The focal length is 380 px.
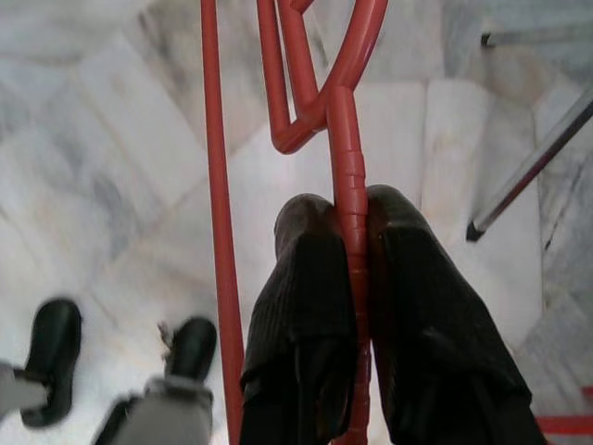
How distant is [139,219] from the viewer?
636 mm

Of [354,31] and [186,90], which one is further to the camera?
[186,90]

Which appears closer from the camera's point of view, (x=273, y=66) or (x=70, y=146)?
(x=273, y=66)

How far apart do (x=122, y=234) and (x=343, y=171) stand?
2.053ft

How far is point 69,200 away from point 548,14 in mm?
1079

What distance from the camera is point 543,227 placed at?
0.737 meters

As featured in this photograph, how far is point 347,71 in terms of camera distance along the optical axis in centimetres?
8.8

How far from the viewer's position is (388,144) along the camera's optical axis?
0.713m

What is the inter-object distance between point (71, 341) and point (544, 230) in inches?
34.54

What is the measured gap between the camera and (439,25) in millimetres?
776

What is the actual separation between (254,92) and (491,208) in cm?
48.4

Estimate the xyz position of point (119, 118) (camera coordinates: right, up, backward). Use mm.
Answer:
(-311, 176, -655)

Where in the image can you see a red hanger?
[348, 138]

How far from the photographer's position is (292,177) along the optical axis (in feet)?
2.228

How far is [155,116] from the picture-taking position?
66.3 centimetres

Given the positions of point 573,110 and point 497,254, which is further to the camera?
point 497,254

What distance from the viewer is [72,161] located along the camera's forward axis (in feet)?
2.079

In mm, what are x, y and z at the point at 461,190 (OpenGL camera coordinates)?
(323, 54, -721)
